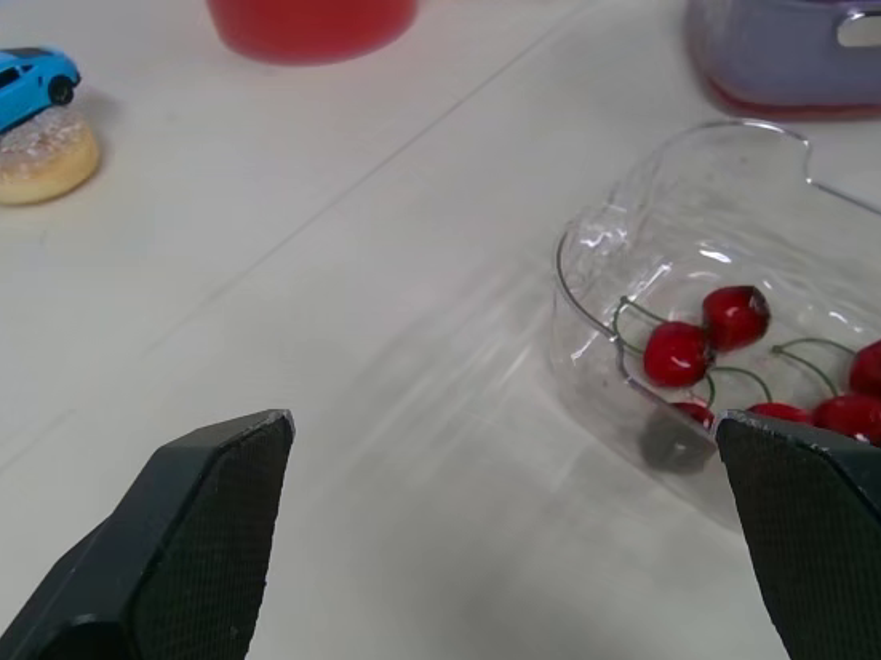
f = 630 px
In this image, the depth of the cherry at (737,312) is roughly 279 millimeters.
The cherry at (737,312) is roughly 29 millimeters across.
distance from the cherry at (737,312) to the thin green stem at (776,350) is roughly 36 millimeters
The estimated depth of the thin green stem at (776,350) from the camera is 297 millimeters.
